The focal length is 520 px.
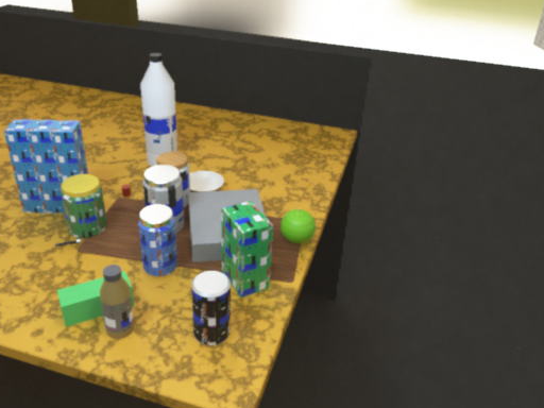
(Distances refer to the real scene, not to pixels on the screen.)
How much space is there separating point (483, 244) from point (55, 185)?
6.644 feet

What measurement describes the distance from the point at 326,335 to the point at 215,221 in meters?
1.00

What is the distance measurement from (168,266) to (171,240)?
59 millimetres

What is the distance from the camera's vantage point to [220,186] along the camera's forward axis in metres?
1.34

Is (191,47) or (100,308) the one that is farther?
(191,47)

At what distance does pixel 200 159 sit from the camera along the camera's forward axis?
150.1 centimetres

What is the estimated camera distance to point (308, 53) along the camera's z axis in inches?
64.23

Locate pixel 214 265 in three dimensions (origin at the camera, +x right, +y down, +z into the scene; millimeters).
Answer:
(-124, 130, 1107)

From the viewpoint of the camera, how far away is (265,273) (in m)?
1.02

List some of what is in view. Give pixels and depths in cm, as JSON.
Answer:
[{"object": "bowl", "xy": [205, 181], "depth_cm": 139.2}, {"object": "box", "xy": [247, 248], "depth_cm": 96.5}, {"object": "bottle", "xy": [116, 303], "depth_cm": 88.1}, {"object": "jar", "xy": [83, 205], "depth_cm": 111.1}]

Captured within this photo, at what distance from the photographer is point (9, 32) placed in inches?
75.29

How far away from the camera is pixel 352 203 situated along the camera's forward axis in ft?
9.07

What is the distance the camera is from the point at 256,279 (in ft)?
3.35

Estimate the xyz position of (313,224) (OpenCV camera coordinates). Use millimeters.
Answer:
(94, 46, 1159)

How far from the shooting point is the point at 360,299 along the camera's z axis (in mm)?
2151

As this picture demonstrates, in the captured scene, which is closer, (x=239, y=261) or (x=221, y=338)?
(x=221, y=338)

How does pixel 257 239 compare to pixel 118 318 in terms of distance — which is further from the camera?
pixel 257 239

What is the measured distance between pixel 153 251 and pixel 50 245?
0.28m
